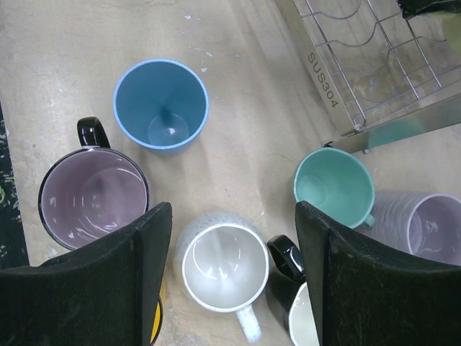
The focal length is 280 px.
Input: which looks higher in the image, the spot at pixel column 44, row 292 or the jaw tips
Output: the jaw tips
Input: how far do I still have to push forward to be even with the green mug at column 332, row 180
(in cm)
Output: around 13.3 centimetres
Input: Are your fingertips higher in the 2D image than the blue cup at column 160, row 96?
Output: no
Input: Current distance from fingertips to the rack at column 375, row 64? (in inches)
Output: around 14.3 inches
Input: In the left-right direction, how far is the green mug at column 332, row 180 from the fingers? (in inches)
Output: 4.7 inches right
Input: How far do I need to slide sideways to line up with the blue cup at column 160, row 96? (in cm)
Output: 7.7 centimetres left
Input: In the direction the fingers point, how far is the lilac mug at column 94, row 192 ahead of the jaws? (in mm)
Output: around 90 millimetres
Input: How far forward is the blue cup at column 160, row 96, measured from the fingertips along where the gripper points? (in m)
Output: around 0.171 metres
